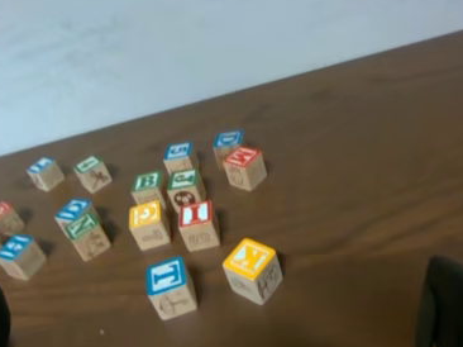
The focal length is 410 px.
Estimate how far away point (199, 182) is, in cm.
41.3
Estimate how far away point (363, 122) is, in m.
0.460
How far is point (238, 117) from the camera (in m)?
0.551
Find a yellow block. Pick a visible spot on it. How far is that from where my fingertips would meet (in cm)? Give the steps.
Where the fingertips would meet: at (200, 307), depth ≈ 9.5 cm
Yellow block: at (251, 257), depth ≈ 30.4 cm
Ahead = object depth - fingertip depth = 30.4 - 9.5 = 20.9 cm
Right of the fingertips ≈ 3.7 cm
Down from the fingertips ≈ 4.0 cm
Total distance = √(ahead² + right² + down²) = √(20.9² + 3.7² + 4.0²) = 21.6 cm
